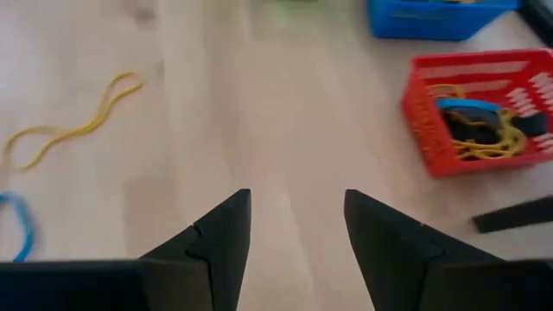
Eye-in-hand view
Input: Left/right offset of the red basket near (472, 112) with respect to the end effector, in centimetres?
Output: 16.6 centimetres to the right, roughly.
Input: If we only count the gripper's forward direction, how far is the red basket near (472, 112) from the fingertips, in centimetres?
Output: About 15.2 centimetres, forward only.
